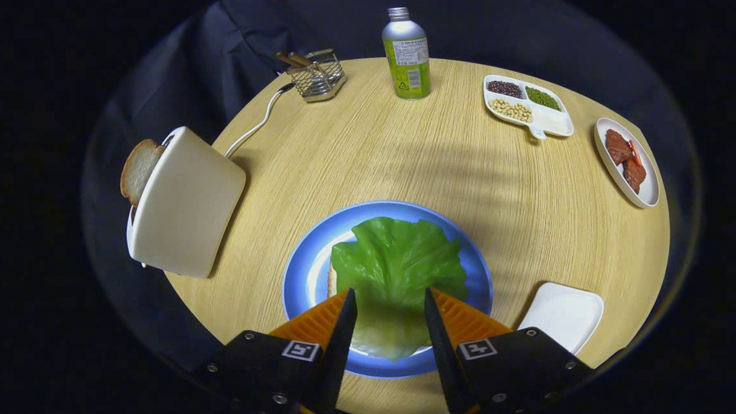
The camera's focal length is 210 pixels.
The distance between the lens and the round wooden table located at 424,160 is 10.1in.
Of the blue plate located at 301,270 and the leafy greens located at 395,270, the more remote from the camera is the blue plate.
Relative to the green label located at 407,53, the spot at pixel 292,144 is further back by 5.0in.
Measured from the camera, the spot at pixel 354,241 is 8.6in away.
Comparing the spot at pixel 532,291 with the spot at pixel 217,175, the object at greater depth is the spot at pixel 217,175.
From the lens, the white divided dish located at 556,121 is about 8.4in away.
The spot at pixel 395,104 appears at a camera distance of 12.6in.
